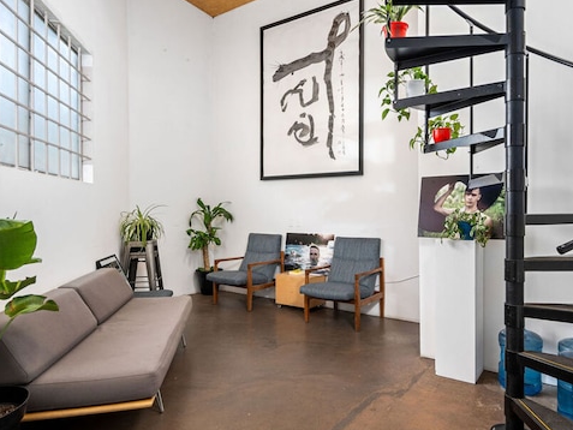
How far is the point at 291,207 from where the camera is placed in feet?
17.2

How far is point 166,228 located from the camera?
533cm

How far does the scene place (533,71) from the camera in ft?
8.43

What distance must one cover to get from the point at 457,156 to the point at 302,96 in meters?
2.73

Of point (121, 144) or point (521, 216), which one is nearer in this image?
point (521, 216)

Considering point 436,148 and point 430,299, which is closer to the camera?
point 436,148

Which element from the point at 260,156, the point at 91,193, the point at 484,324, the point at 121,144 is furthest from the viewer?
the point at 260,156

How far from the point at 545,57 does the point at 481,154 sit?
0.79 meters

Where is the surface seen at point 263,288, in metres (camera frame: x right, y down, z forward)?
(-0.29, 1.00, 5.11)

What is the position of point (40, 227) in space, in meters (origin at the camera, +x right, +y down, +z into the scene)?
(-1.77, 0.09, 2.89)

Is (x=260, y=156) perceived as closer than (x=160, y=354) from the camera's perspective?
No

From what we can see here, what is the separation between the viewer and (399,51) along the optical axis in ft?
7.48

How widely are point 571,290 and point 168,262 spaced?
4.64 meters

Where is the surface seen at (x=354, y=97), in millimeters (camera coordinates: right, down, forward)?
(869, -1470, 4615)

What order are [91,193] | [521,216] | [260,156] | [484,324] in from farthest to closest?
[260,156]
[91,193]
[484,324]
[521,216]

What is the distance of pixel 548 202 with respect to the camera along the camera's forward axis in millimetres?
2517

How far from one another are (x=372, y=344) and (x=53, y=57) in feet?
12.4

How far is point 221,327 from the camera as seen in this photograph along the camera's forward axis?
409 centimetres

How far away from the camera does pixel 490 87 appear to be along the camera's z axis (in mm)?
2037

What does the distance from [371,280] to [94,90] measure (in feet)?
11.6

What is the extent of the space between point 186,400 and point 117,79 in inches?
143

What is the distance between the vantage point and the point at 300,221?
16.9 feet

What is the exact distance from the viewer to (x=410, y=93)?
2.54 metres
